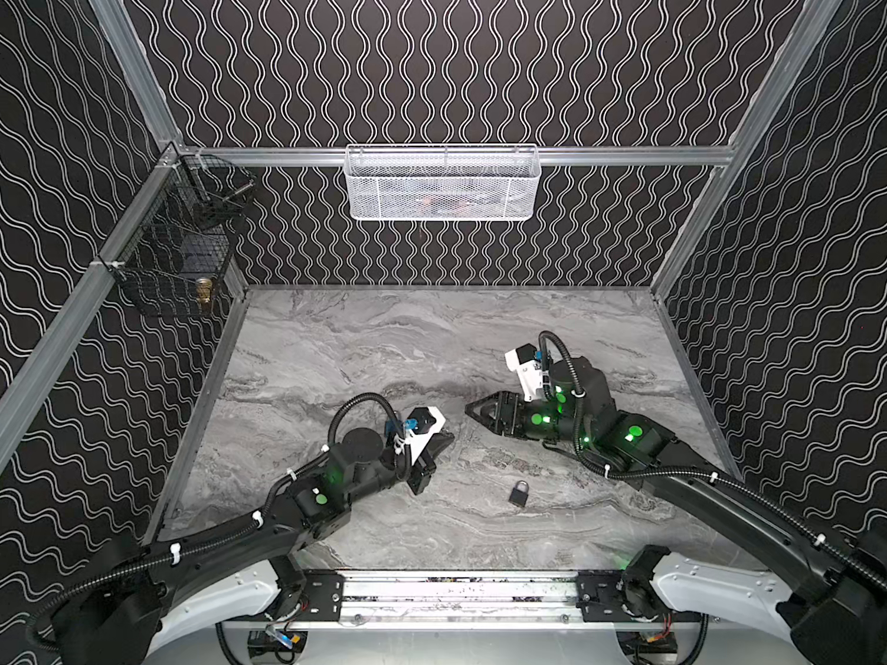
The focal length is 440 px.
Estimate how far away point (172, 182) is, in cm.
88.9
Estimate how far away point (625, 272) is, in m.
1.223
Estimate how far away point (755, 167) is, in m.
0.908
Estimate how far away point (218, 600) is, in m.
0.550
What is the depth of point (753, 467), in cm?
90.3
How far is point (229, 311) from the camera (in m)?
1.240
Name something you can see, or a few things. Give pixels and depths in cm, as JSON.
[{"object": "black wire basket", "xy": [187, 223], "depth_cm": 101.2}, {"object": "white wire mesh basket", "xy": [392, 180], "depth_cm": 102.8}, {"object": "aluminium base rail", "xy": [467, 600], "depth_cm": 76.9}]
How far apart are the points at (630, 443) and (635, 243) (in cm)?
76.7
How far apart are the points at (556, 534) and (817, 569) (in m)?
0.456
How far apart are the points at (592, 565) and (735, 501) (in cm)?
40.8
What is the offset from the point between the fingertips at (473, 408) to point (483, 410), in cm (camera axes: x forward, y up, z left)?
1.4, -0.7, -1.9
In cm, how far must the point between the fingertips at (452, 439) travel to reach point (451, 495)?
18.3
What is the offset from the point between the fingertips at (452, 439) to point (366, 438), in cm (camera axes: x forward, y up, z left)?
-14.4, 3.6, 12.7
